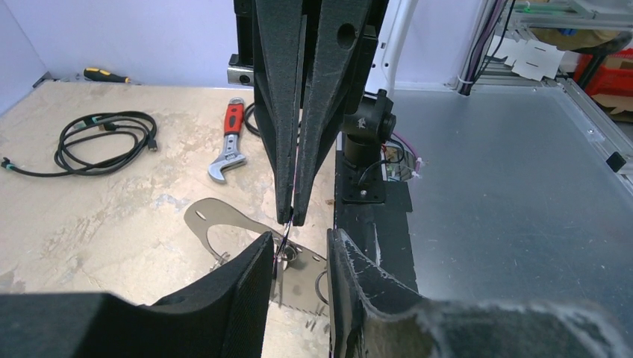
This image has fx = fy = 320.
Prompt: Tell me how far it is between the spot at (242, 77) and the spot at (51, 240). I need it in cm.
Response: 47

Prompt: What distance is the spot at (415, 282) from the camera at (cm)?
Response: 43

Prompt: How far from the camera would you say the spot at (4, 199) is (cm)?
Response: 52

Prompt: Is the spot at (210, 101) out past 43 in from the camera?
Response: no

